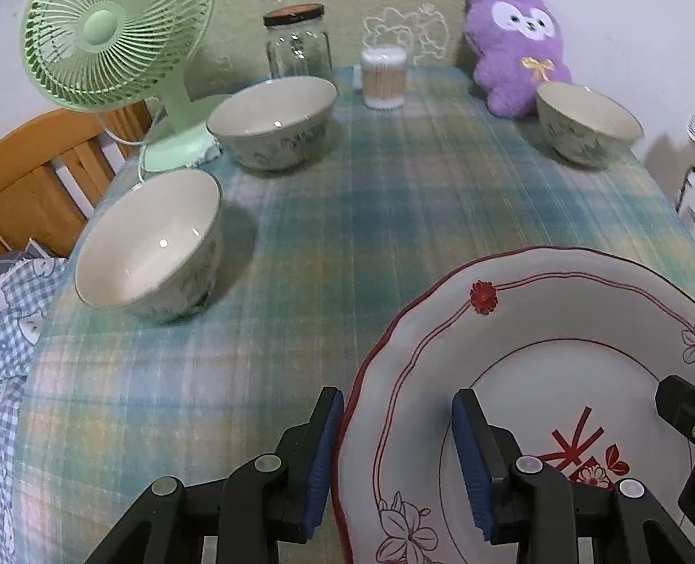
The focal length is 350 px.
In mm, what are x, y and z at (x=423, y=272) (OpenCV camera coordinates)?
(55, -7, 252)

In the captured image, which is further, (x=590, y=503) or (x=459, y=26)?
(x=459, y=26)

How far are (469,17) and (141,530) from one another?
1.754ft

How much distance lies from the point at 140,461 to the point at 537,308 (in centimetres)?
25.6

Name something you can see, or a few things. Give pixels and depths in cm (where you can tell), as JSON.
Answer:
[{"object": "glass jar", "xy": [298, 48]}, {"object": "green desk fan", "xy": [117, 19]}, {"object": "wooden chair", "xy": [19, 180]}, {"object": "cotton-swab tub", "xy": [384, 76], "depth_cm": 36.7}, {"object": "purple plush toy", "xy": [514, 48], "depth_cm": 32.7}]

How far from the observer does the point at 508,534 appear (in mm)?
56

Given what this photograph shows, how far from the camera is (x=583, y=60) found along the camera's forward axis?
0.41 metres

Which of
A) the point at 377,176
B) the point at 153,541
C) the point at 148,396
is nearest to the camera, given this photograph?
the point at 153,541

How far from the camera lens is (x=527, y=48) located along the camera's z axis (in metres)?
0.32

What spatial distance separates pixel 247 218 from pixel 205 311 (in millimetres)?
98

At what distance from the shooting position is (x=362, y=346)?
0.22 m

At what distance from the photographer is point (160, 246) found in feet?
0.85

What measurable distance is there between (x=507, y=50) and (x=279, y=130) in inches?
11.76

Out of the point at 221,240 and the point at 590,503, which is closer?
the point at 590,503

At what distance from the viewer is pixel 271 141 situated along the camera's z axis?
0.904 feet

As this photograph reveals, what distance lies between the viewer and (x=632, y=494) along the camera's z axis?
0.05m

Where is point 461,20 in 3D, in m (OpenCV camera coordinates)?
(0.150, -0.393, 0.399)

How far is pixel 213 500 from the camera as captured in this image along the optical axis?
69 millimetres
